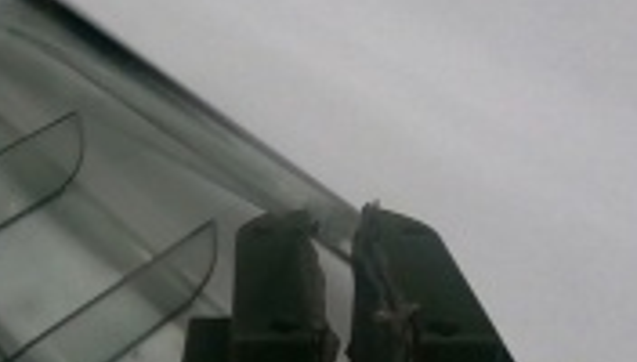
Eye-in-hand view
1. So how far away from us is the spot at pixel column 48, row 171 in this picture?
~9.4 inches
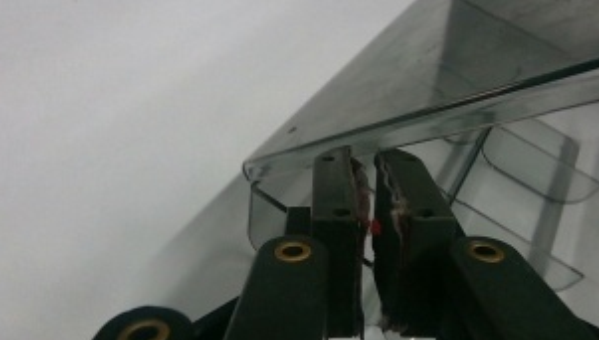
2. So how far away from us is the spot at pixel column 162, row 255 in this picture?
~6.8 inches
